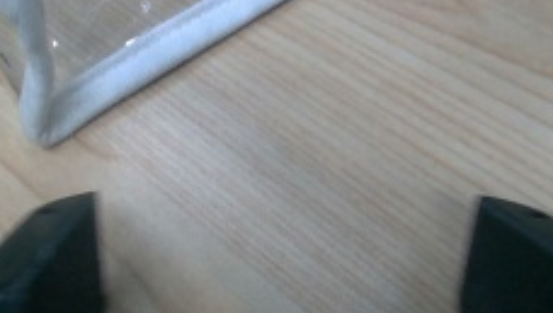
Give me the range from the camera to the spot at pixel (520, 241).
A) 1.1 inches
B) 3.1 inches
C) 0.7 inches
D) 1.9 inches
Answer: B
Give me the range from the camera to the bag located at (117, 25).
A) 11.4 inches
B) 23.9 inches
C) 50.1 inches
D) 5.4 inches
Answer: D
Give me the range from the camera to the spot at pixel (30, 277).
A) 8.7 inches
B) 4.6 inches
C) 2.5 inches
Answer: C
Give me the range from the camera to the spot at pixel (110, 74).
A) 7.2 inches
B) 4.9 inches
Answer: B
